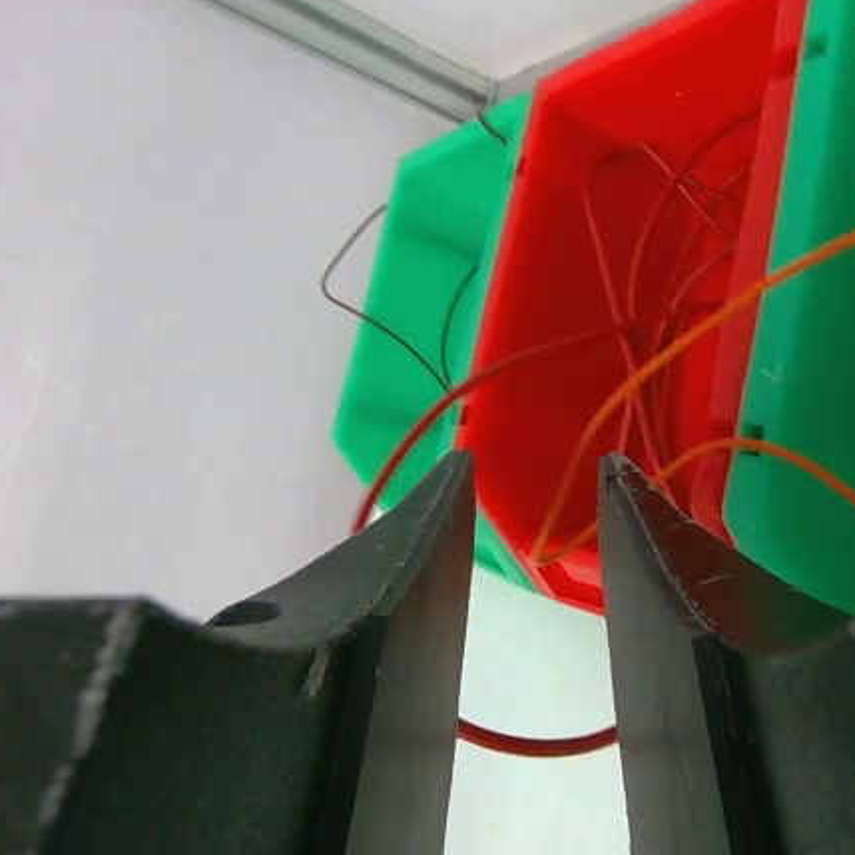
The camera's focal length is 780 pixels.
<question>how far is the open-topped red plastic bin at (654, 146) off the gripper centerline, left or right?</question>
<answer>To line the gripper up with the open-topped red plastic bin at (654, 146), it needs to move 4.2 cm to the right.</answer>
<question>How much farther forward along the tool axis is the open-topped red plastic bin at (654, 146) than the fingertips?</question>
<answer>The approach depth from the fingertips to the open-topped red plastic bin at (654, 146) is about 16.0 cm.</answer>
